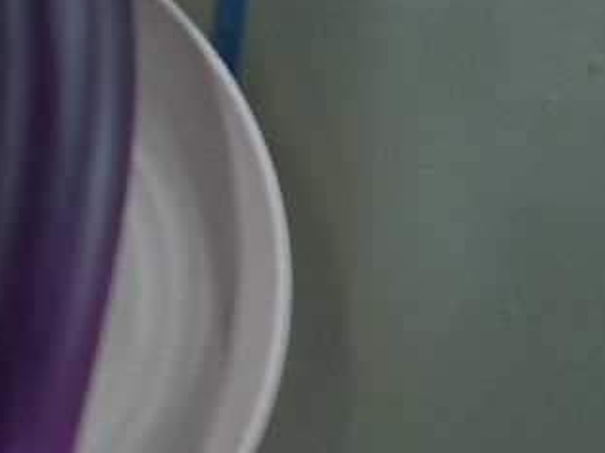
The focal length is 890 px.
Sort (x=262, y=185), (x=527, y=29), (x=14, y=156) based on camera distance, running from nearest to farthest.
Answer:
(x=14, y=156), (x=262, y=185), (x=527, y=29)

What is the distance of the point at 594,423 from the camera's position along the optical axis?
0.278 m

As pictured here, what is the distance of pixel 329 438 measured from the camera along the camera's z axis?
266mm

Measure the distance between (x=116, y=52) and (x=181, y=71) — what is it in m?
0.022

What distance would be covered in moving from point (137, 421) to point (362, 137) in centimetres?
11.0

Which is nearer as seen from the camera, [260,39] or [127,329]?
[127,329]

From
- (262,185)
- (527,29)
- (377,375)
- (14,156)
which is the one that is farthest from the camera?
(527,29)

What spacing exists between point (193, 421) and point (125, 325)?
35 millimetres

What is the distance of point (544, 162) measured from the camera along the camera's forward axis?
0.288 meters

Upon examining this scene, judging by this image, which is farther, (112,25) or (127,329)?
(127,329)

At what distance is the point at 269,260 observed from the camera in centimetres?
24.4

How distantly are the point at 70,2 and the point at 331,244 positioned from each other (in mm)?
102

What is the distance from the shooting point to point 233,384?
24.3cm

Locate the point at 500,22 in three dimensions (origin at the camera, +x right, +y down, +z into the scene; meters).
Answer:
(0.062, -0.064, 0.293)

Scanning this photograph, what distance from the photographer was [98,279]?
0.754 feet

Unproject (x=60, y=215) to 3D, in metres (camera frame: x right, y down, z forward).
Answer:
(-0.061, -0.003, 0.222)

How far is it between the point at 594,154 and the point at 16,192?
17.8 cm

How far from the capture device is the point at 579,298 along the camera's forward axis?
0.928 ft

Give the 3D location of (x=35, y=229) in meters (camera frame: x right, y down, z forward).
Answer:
(-0.067, 0.001, 0.220)

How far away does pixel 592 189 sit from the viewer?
28.9 centimetres

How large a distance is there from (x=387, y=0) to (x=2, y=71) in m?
0.124

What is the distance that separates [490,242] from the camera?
282 millimetres

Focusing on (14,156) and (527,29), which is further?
(527,29)
